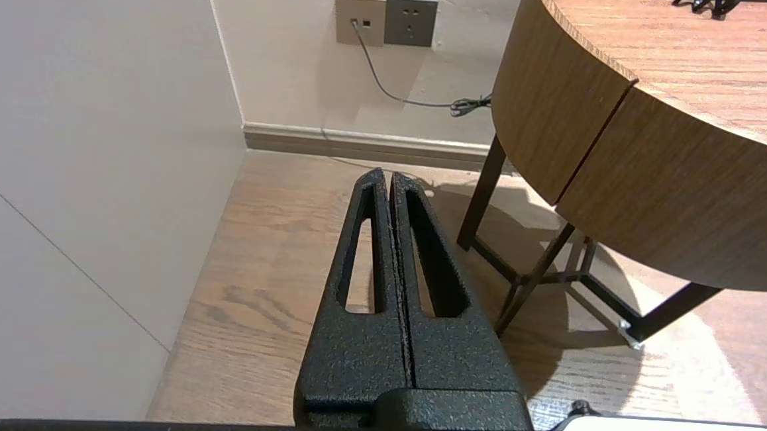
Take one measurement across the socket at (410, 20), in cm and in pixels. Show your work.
Physical size ≈ 8.4 cm
Edges: (386, 19), (435, 22)
Size in the image = sqrt((435 - 386)^2 + (22 - 19)^2) = 49 px
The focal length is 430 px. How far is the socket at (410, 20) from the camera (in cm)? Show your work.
Distance = focal length * physical size / size in the image = 430 * 8.4 / 49 = 73.7 cm
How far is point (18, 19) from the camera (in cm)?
38.6
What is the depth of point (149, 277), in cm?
66.4
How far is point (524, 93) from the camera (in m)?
0.36
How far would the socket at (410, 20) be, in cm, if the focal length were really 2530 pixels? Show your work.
Distance = focal length * physical size / size in the image = 2530 * 8.4 / 49 = 433.7 cm
